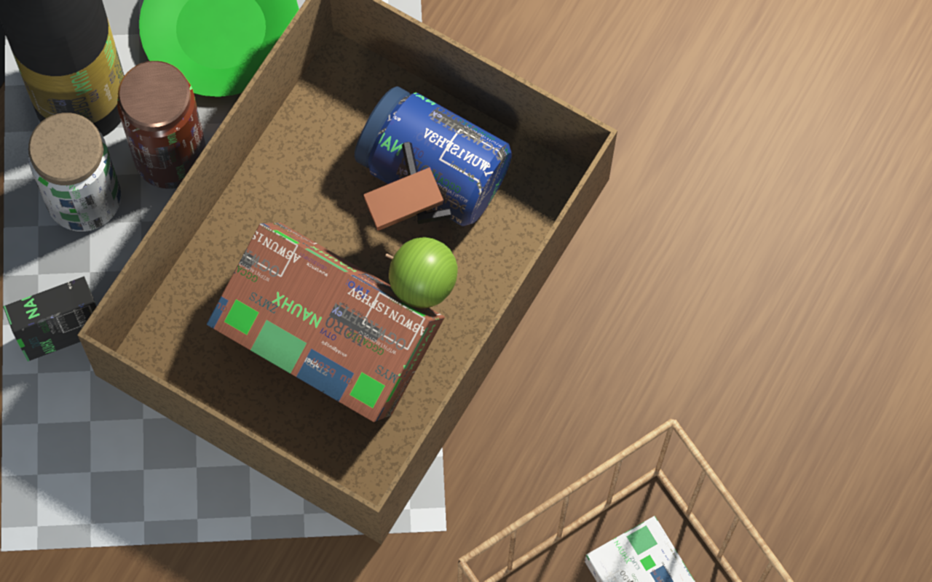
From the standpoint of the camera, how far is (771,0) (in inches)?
95.54

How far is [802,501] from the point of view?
2.27 metres

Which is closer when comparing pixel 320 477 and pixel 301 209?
pixel 320 477

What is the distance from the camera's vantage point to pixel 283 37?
7.477ft

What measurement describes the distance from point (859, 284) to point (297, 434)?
0.53 meters

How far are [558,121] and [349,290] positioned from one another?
24.8 centimetres

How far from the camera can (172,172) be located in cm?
231.7

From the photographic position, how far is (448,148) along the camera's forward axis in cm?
228.2

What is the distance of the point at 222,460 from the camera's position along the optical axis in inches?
89.76

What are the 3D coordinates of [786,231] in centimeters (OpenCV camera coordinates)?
(29.3, -5.4, 235.3)

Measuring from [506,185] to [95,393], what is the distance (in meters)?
0.42

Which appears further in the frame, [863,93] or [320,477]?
[863,93]

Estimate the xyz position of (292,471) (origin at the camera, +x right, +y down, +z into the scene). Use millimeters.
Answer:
(-148, 153, 2191)

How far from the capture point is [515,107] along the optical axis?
91.63 inches

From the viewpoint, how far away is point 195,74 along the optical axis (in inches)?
93.92

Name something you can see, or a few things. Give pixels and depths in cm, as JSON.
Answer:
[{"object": "box", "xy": [325, 321], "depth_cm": 223.2}]

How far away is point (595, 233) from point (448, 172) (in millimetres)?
161

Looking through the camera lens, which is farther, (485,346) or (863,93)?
(863,93)
